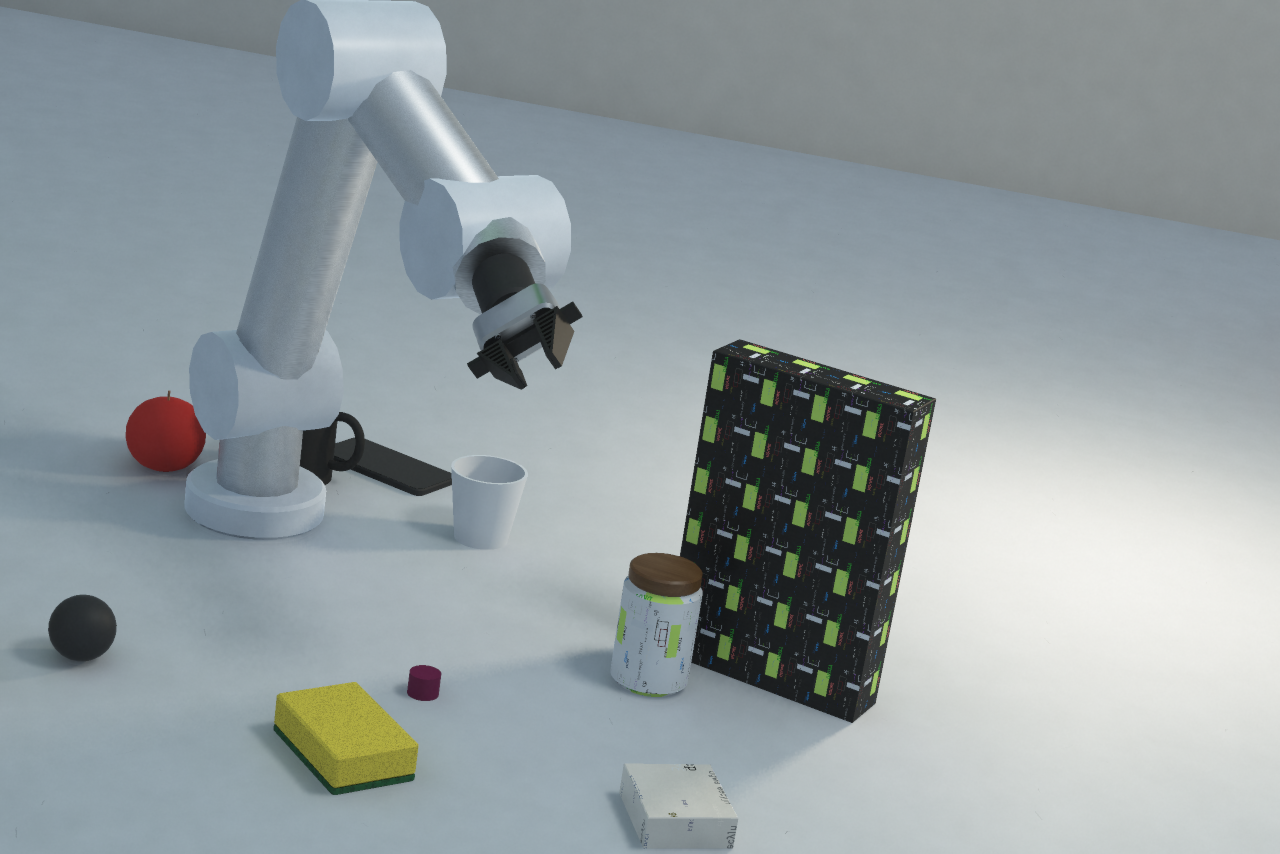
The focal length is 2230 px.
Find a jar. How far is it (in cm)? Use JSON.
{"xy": [657, 625], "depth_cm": 196.3}
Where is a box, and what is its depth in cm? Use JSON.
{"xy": [802, 523], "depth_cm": 197.8}
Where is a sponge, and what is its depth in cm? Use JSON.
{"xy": [345, 738], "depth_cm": 177.1}
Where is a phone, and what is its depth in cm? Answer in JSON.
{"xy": [394, 468], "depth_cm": 239.9}
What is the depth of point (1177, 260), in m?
3.85
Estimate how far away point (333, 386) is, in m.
2.19
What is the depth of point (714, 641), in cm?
205.2
